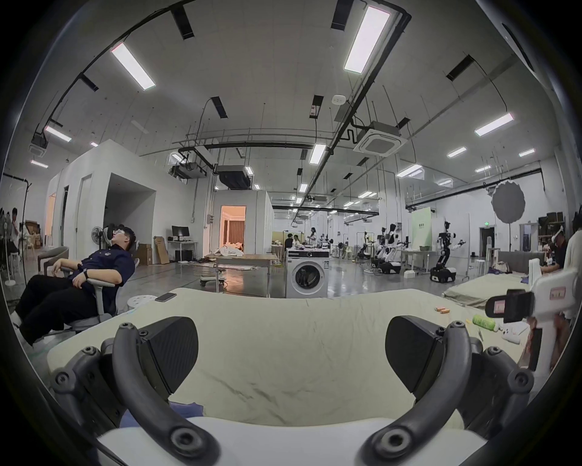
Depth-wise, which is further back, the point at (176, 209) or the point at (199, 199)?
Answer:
The point at (199, 199) is the more distant one.
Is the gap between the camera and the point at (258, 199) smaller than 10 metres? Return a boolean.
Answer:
True
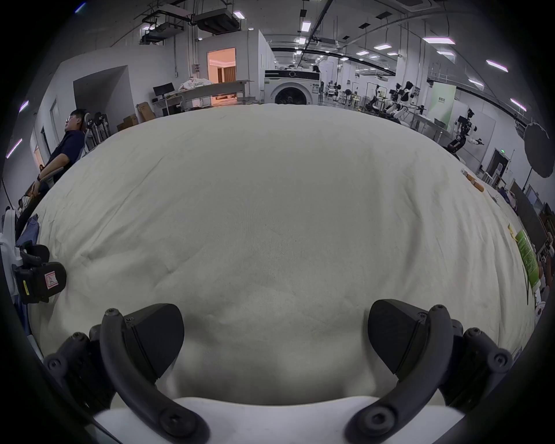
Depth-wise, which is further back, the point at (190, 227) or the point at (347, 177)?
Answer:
The point at (347, 177) is the more distant one.
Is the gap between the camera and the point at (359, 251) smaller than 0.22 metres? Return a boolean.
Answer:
True
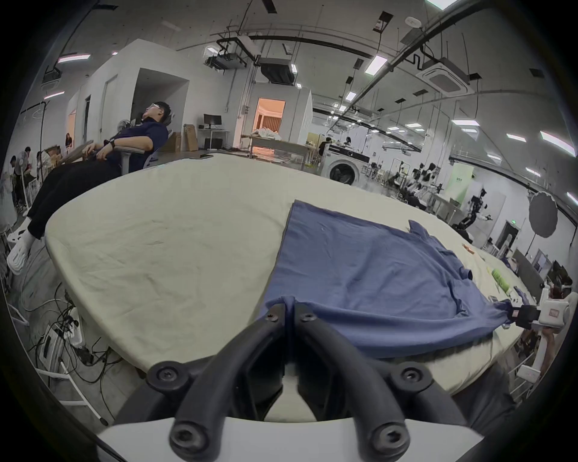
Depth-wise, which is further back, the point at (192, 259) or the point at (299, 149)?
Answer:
The point at (299, 149) is the more distant one.
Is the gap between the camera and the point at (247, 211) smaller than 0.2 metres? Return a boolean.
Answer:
False
